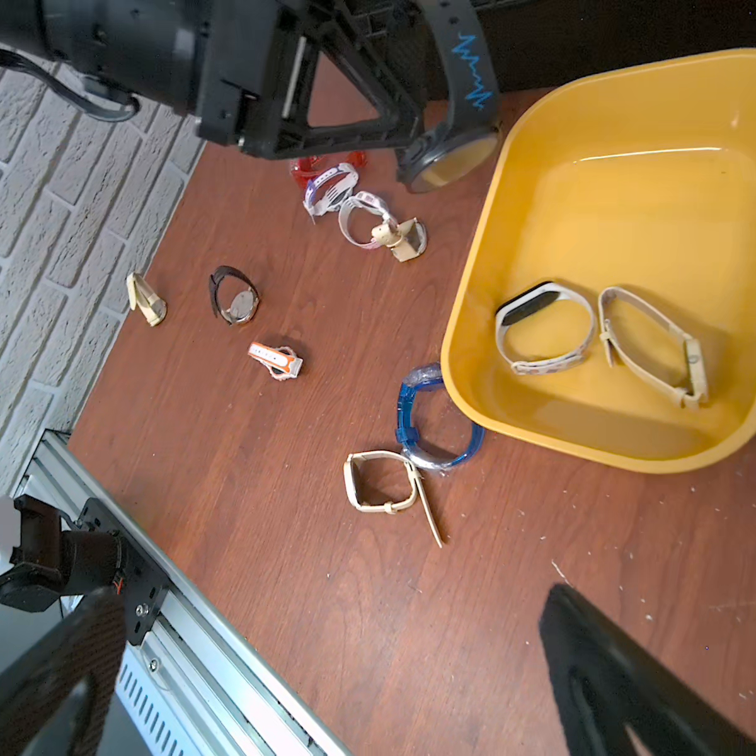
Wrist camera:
* **TCP approach offset of the white-strapped watch at <690, 397>:** 15.9 cm
* **the white-strapped watch at <690, 397> lateral offset from jaws:** right: 20.8 cm
